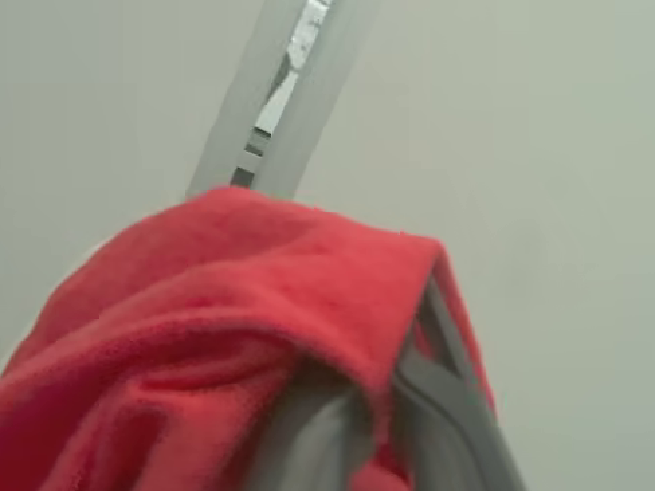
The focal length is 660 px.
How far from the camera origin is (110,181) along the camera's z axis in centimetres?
52.8

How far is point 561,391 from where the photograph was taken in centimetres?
78.8

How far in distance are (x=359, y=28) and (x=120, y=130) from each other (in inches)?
8.61

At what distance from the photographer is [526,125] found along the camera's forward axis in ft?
2.194

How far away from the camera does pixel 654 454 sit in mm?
894

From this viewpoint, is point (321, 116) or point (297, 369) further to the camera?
point (321, 116)

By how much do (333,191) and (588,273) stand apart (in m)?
0.348

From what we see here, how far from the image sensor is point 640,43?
27.65 inches

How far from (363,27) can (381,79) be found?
5.1cm

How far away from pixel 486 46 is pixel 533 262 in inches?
9.62

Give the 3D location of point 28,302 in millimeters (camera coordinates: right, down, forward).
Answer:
(-236, 45, 532)

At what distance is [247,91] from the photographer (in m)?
0.544

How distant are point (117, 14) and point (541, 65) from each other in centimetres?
41.1

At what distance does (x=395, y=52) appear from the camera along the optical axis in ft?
1.936

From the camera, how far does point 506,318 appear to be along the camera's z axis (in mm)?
727

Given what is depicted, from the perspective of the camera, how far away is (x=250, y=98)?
546mm

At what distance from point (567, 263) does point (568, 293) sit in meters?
0.038

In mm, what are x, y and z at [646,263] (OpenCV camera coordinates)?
(393, 23, 794)

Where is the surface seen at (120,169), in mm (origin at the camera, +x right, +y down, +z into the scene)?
(-164, -60, 527)
